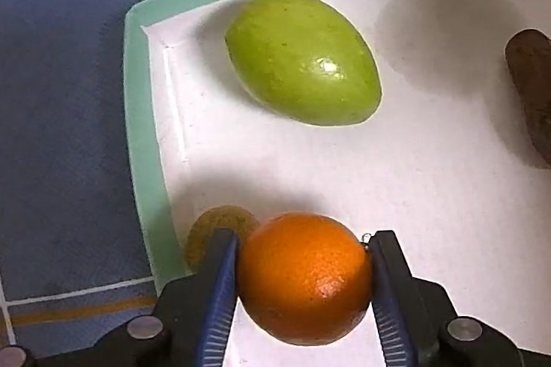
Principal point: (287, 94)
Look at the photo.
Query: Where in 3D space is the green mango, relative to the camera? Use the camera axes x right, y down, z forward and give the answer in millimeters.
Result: (2, -17, 134)
